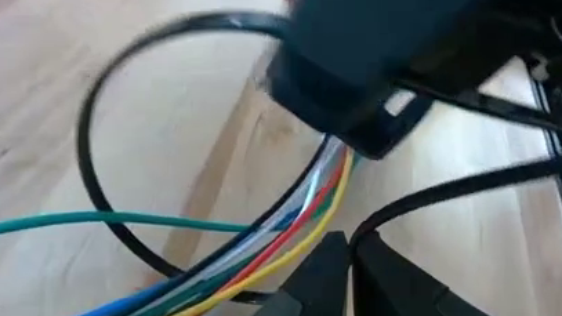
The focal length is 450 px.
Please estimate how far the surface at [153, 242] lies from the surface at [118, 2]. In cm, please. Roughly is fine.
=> 10 cm
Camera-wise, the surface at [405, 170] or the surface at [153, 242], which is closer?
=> the surface at [153, 242]
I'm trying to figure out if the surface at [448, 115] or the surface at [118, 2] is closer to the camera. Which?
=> the surface at [118, 2]
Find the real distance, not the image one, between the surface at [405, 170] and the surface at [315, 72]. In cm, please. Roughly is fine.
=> 17 cm
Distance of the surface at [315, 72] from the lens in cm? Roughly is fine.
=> 7 cm
